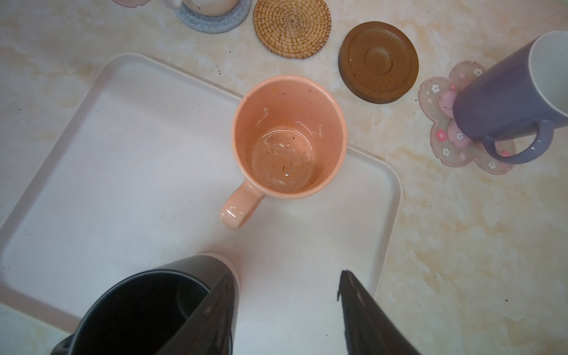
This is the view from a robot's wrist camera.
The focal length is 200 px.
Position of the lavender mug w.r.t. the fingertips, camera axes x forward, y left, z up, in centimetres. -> (10.7, -23.3, 11.5)
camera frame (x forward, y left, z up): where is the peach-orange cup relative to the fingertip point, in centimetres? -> (12.5, -0.4, 10.2)
